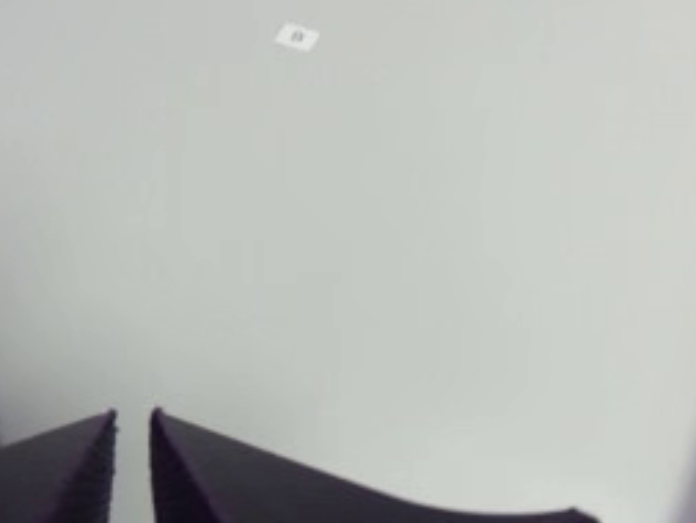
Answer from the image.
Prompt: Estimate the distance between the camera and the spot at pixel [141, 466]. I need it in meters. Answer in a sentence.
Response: Its depth is about 0.195 meters.

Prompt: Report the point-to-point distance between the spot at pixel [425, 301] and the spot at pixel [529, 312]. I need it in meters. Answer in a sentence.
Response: The distance is about 0.042 meters.

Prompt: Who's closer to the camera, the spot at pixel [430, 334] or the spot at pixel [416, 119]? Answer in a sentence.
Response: It's the spot at pixel [430, 334].

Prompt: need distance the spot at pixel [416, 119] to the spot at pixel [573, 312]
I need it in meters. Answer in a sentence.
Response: It comes to 0.105 meters.

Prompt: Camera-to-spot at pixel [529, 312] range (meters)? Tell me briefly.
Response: Roughly 0.235 meters from the viewpoint.

